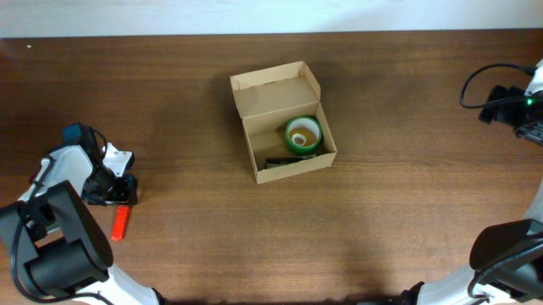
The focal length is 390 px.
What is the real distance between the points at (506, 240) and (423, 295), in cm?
26.1
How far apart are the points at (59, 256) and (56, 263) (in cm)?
0.9
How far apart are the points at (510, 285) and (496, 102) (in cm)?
33.1
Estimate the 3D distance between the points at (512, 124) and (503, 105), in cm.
3.6
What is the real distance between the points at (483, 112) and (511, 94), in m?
0.051
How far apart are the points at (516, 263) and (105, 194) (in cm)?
71.7
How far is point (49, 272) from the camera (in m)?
0.469
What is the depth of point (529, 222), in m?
0.424
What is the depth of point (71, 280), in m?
0.483
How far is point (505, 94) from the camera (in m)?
0.662
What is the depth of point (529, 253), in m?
0.435
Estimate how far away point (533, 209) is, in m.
0.463
